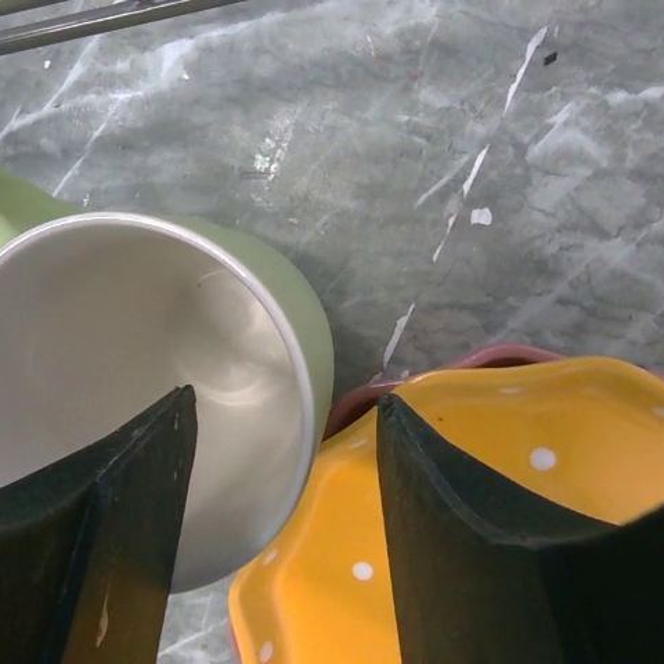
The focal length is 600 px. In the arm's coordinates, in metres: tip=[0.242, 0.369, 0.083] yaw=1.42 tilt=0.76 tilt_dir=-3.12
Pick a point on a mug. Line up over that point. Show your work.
Mug: at (125, 346)
Where the gripper would land: (324, 356)
Offset right in the picture ~ -0.056 m
Offset up in the picture ~ 0.009 m
Picture right, in the arm's axes = (cos(yaw), sin(yaw)) = (cos(1.42), sin(1.42)) = (0.150, 0.989)
Picture up, in the arm's axes = (-sin(yaw), cos(yaw)) = (-0.989, 0.150)
Move = offset right * picture right + offset up * picture up = -0.056 * (0.150, 0.989) + 0.009 * (-0.989, 0.150) = (-0.017, -0.054) m
Target = tip + move = (0.242, 0.369) + (-0.017, -0.054) = (0.225, 0.315) m
Distance to move = sqrt((-0.017)**2 + (-0.054)**2) = 0.057 m
Lined up already (within 0.02 m)? 0.057 >= 0.02, so no
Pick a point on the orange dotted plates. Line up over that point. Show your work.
Orange dotted plates: at (595, 440)
Where the gripper would land: (324, 356)
Offset right in the picture ~ 0.086 m
Offset up in the picture ~ -0.018 m
Picture right, in the arm's axes = (cos(yaw), sin(yaw)) = (cos(1.42), sin(1.42)) = (0.150, 0.989)
Picture up, in the arm's axes = (-sin(yaw), cos(yaw)) = (-0.989, 0.150)
Move = offset right * picture right + offset up * picture up = 0.086 * (0.150, 0.989) + (-0.018) * (-0.989, 0.150) = (0.031, 0.082) m
Target = tip + move = (0.242, 0.369) + (0.031, 0.082) = (0.273, 0.451) m
Distance to move = sqrt(0.031**2 + 0.082**2) = 0.088 m
Lined up already (within 0.02 m)? 0.088 >= 0.02, so no
